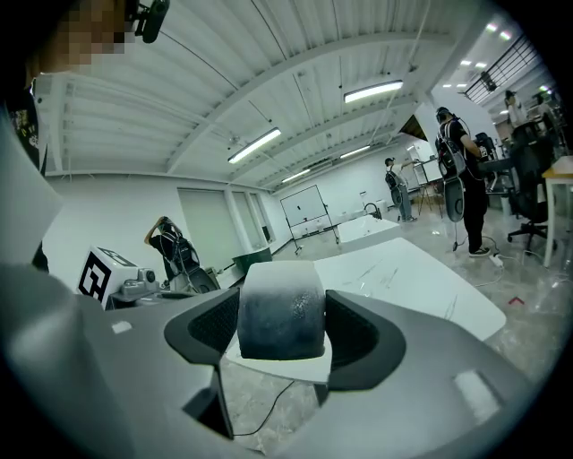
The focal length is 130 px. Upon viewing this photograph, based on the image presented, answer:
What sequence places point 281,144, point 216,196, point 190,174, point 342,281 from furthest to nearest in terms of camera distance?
point 216,196 → point 281,144 → point 190,174 → point 342,281

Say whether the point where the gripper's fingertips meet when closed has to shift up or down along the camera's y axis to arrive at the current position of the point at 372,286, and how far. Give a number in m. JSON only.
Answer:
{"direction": "down", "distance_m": 0.167}

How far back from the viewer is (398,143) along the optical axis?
147.93 inches

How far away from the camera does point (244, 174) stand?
3.654 meters

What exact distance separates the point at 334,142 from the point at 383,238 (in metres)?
3.882

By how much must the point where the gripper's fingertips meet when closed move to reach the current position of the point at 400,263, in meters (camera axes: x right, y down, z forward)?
(0.479, 0.104, 0.339)

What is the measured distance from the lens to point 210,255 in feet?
9.586

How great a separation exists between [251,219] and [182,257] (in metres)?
3.388

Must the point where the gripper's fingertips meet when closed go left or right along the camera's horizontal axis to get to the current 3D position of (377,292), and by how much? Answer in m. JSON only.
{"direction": "right", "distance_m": 0.310}

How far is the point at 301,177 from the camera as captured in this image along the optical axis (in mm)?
4828

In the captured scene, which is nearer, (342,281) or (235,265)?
(342,281)

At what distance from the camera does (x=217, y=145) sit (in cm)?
227.6

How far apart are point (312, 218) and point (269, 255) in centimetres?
167.0

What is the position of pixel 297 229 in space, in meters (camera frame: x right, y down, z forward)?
(0.452, 0.150, 4.969)

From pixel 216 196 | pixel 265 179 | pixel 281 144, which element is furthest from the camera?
pixel 265 179

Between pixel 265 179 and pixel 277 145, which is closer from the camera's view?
pixel 277 145

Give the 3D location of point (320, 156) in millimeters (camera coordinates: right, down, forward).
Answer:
(1218, -2413, 4390)

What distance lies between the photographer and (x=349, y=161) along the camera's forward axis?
14.775 ft

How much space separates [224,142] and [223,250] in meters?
2.529

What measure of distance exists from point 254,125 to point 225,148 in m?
0.790

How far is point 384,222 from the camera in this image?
170.9 centimetres

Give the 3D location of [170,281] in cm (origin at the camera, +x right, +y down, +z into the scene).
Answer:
(-145.5, 71.1, 133.5)

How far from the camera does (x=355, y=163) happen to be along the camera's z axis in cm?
448.1

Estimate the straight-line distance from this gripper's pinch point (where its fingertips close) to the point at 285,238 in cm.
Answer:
515.9

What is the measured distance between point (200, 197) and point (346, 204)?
479.8 centimetres

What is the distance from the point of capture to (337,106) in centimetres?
217.2

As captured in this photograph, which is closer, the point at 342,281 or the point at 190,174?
the point at 342,281
